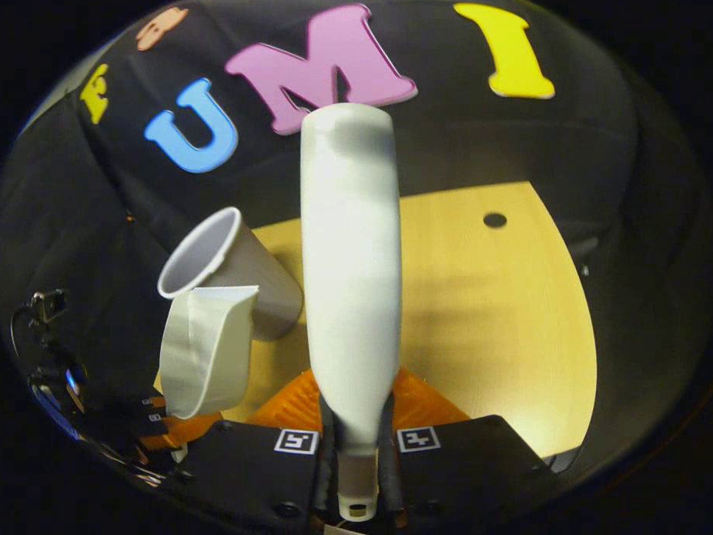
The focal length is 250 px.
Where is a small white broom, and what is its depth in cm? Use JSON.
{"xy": [351, 273], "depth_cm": 8.3}
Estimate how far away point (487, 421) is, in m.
0.064
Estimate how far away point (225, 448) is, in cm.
5.6
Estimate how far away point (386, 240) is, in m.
0.084
